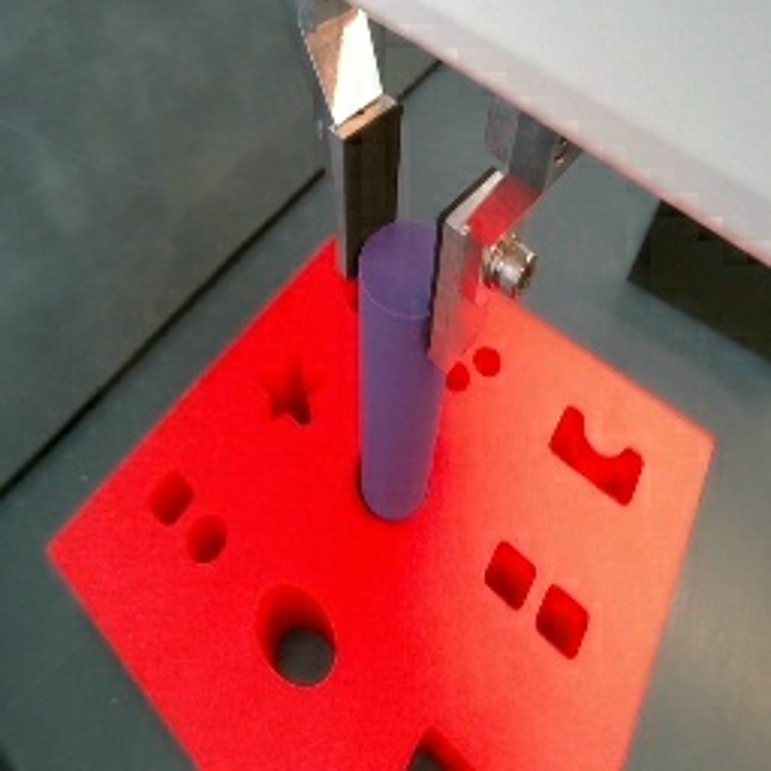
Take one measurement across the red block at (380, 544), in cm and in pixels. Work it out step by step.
Real span ≈ 24.6 cm
Edge pixels: (127, 460), (659, 637)
Span in the image = √((659 − 127)² + (637 − 460)²) = 561 px
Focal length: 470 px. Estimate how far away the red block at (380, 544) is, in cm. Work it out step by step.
Distance = focal length × real span ÷ span in the image = 470 × 24.6 ÷ 561 = 20.6 cm
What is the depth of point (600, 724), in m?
0.178
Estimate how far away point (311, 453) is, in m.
0.231
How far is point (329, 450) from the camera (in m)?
0.232
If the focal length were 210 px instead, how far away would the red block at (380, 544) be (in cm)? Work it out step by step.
Distance = focal length × real span ÷ span in the image = 210 × 24.6 ÷ 561 = 9.2 cm
